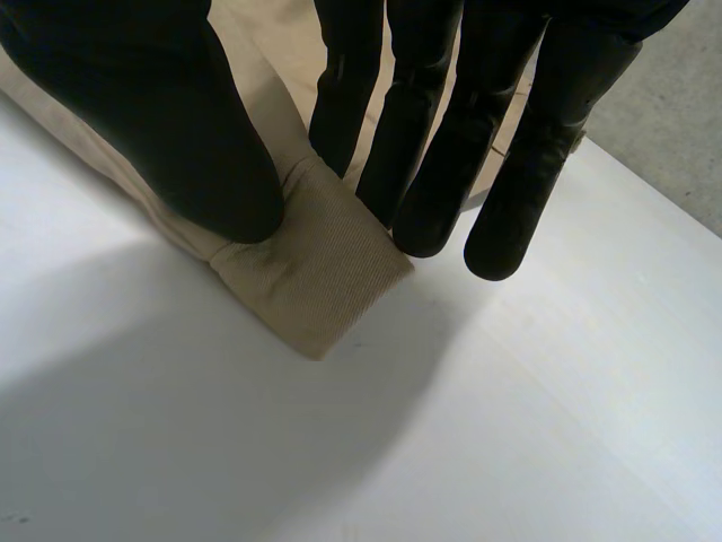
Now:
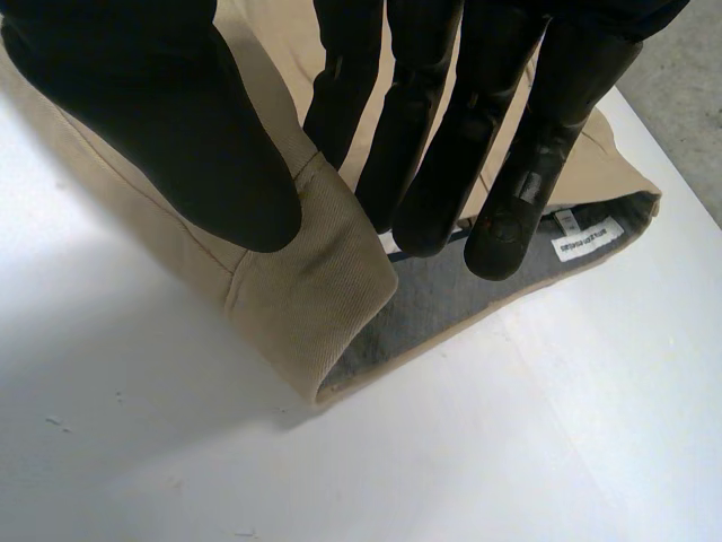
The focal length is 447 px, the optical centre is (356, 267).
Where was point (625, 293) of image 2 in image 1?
[574, 236]
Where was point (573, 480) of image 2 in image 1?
[603, 477]
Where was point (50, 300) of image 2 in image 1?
out of view
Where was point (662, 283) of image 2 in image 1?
[607, 224]
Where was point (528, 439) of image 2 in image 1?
[523, 437]
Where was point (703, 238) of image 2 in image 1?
[625, 182]
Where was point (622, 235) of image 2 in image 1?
hidden
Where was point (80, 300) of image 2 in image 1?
out of view
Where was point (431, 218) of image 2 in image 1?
on the gripper
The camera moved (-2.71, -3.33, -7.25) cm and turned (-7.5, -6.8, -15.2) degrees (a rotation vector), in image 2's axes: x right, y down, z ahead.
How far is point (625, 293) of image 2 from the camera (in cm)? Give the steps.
Same point in image 1: (574, 236)
Lens distortion: small
Corrected for the turn = (574, 236) rotated by (7.5, 6.8, 15.2) degrees = (655, 244)
Disparity in y = 244 − 293 = -49 px
Pixels from centre = 244 − 267 = -23 px
Depth = (focal length × move down − pixels from centre × move ahead) ÷ disparity = (447 × (-3.33) − (-23) × (-7.25)) ÷ (-49) = (-1488.51 − 166.75) ÷ (-49) = -1655.26 ÷ (-49) = 33.8 cm
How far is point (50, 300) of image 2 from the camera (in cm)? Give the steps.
Same point in image 1: out of view, so can't triangulate
Depth by eye ≈ 13.4 cm
